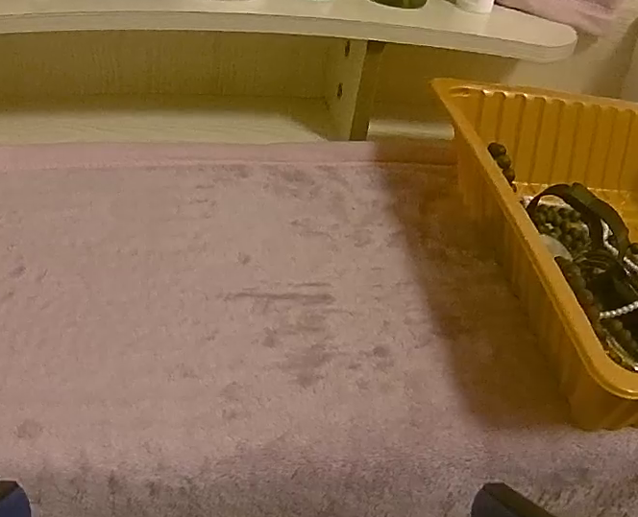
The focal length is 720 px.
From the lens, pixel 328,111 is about 20.5 inches away.
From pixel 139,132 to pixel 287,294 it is 7.4 inches.
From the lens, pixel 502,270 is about 15.5 inches away.
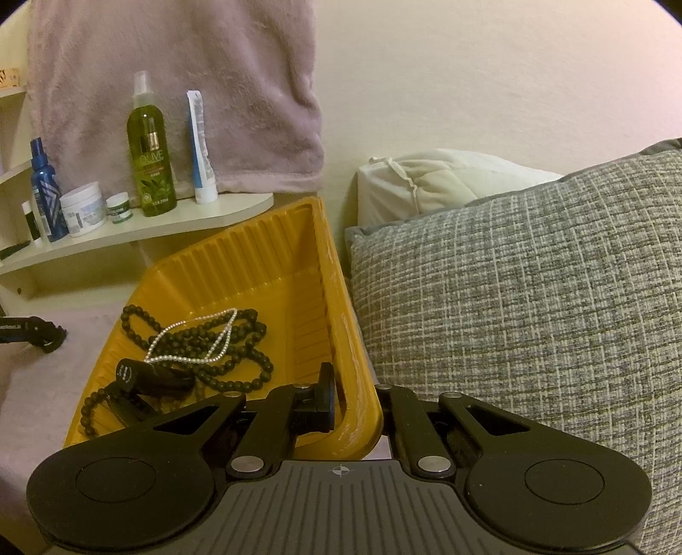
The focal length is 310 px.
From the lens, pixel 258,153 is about 13.4 inches away.
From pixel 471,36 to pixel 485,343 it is 16.4 inches.
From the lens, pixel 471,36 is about 12.1 inches away.
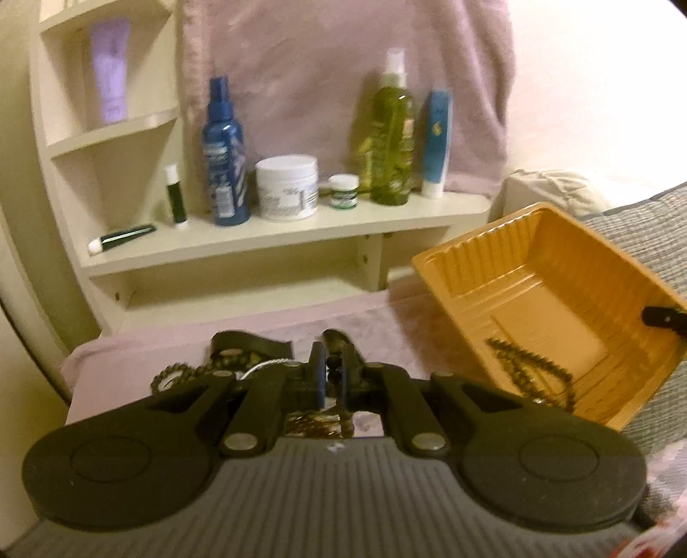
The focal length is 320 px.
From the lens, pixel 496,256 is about 13.7 inches away.
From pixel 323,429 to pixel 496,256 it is 10.8 inches.
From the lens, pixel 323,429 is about 8.4 inches away.
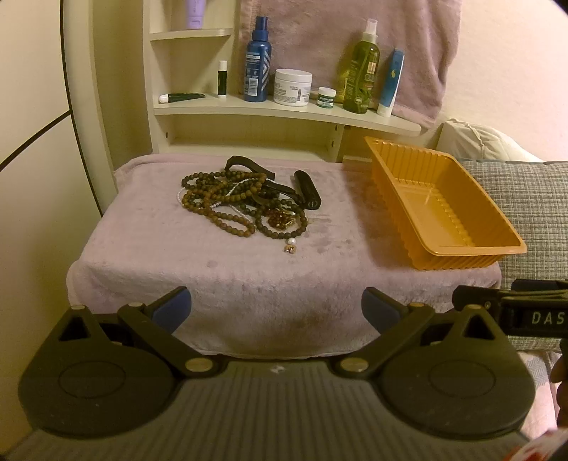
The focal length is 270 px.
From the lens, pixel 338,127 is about 17.1 inches away.
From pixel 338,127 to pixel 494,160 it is 13.3 inches.
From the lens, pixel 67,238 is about 17.1 inches away.
